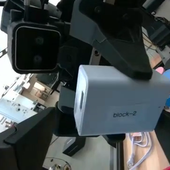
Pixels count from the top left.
> What lateral and vertical jog brings the TCP onto the line toward the white adapter block @ <115, 101>? Tell me briefly.
Roughly 0.4 cm right and 1.8 cm up.
> Estimate the camera's range to the white adapter block @ <115, 101>. Answer in a sentence.
I'd say 8.7 cm.
